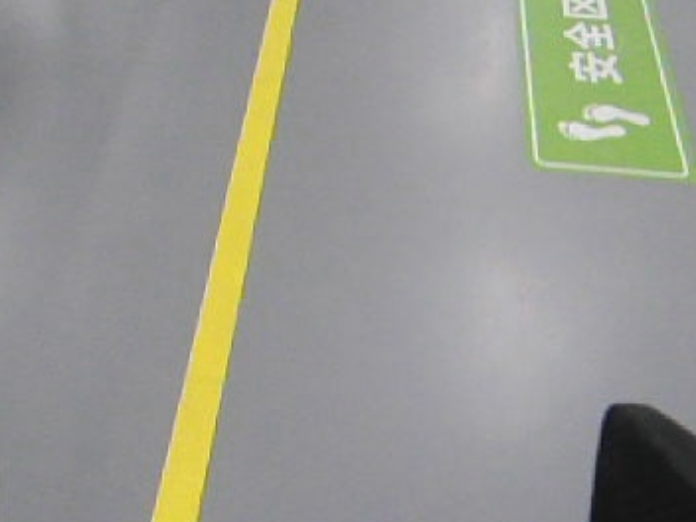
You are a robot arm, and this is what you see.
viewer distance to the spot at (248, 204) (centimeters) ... 161.3
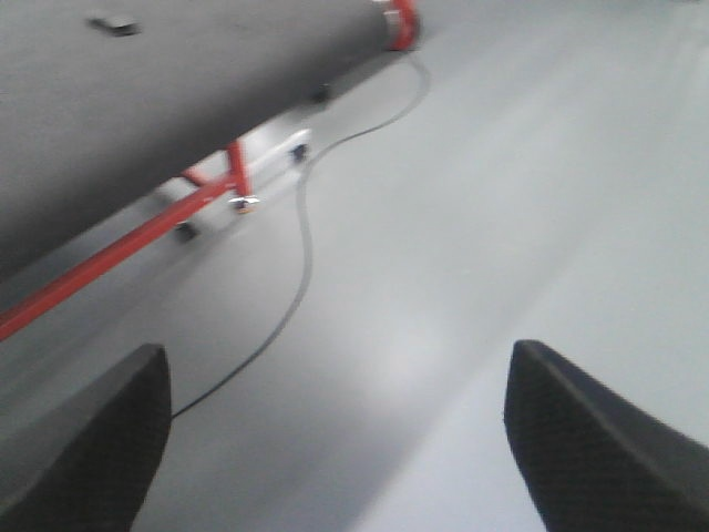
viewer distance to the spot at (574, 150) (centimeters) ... 167.1
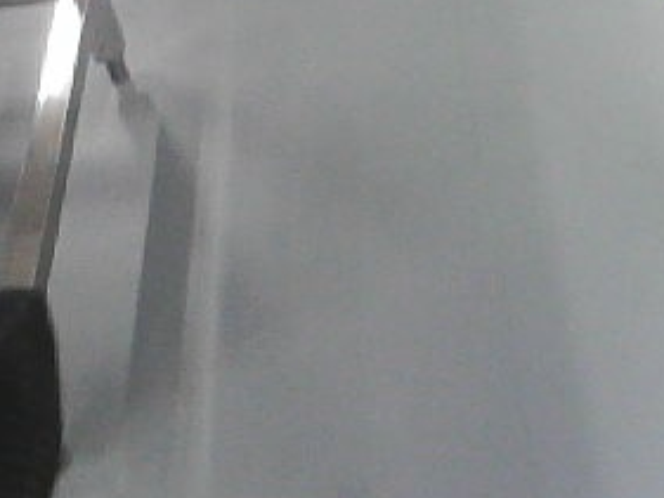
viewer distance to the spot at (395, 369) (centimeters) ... 129.2
